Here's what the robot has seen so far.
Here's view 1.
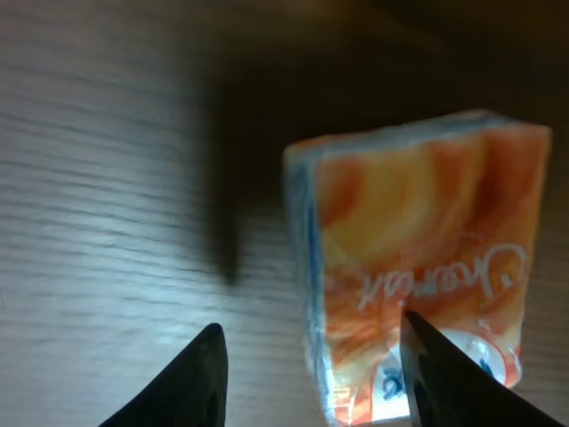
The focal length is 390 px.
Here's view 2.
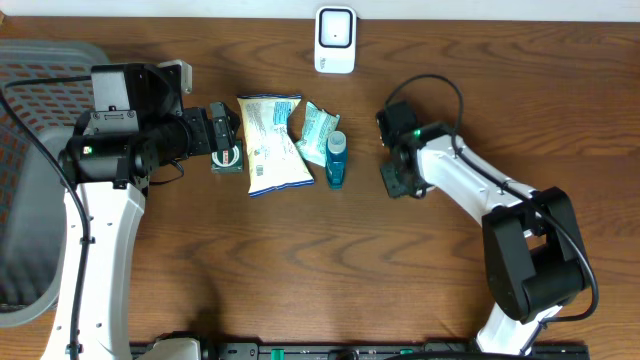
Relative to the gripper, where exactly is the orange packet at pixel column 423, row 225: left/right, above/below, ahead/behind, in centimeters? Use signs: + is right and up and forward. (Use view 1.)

3.0, 2.9, 1.2

